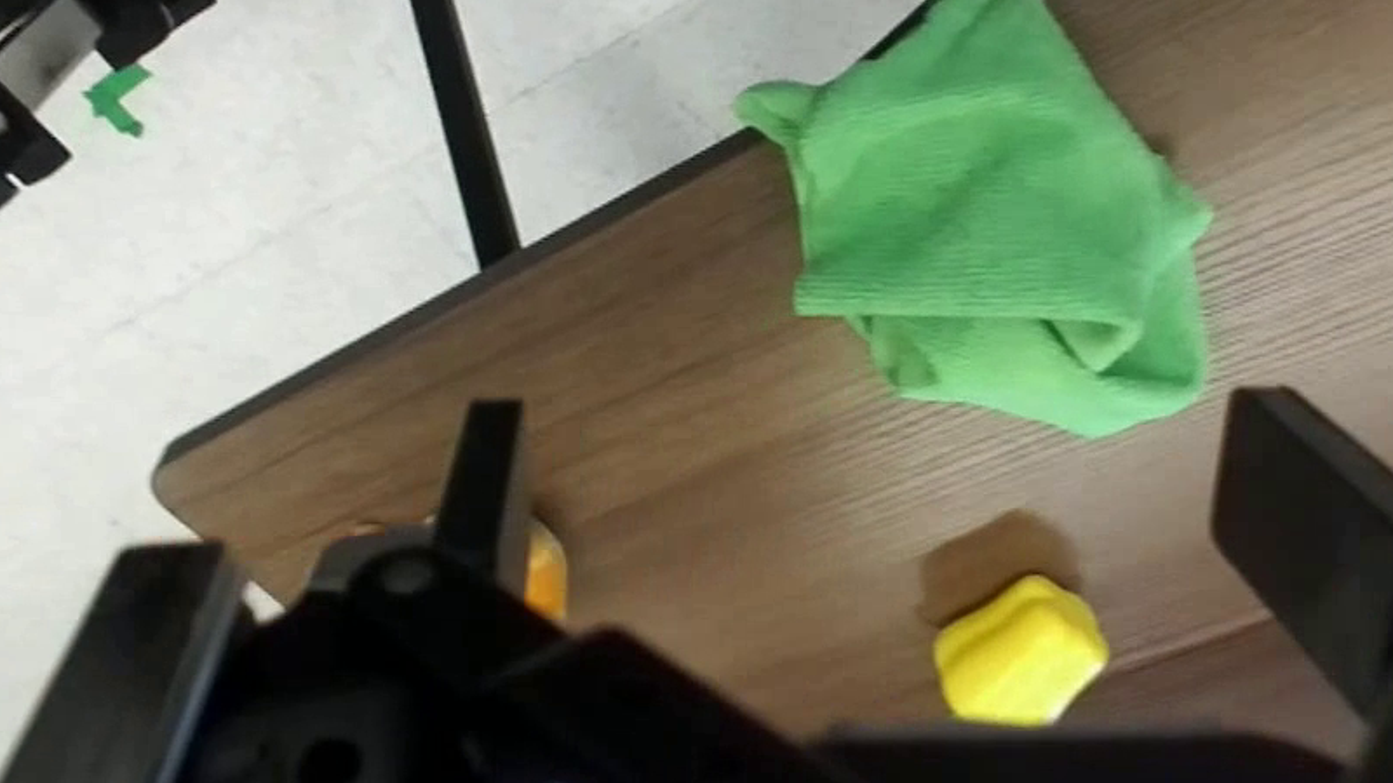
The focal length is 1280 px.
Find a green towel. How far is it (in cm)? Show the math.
Position in the image: (1000, 218)
Opposite edges: (843, 316), (1148, 148)
Size in the image = sqrt((1148 - 843)^2 + (316 - 148)^2) = 348 px
Real size ≈ 9.2 cm
Depth = focal length * real size / size in the image = 1280 * 9.2 / 348 = 33.8 cm
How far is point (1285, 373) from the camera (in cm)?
43.0
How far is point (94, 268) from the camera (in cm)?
131.6
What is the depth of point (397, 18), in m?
1.136
